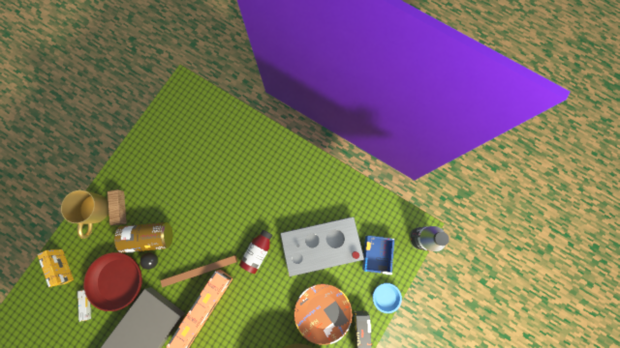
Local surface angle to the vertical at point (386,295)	90 degrees
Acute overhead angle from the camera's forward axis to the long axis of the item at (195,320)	32 degrees
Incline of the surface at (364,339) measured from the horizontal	0 degrees
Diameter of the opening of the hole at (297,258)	2.8 cm
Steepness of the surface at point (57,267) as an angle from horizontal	89 degrees
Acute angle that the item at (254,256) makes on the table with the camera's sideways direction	61 degrees
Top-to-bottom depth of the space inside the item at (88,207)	6.7 cm
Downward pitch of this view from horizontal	80 degrees
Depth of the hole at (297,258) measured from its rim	0.8 cm
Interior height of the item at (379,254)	3.5 cm
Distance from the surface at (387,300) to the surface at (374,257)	10.9 cm
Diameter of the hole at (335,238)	4.7 cm
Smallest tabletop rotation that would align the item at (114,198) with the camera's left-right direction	80 degrees
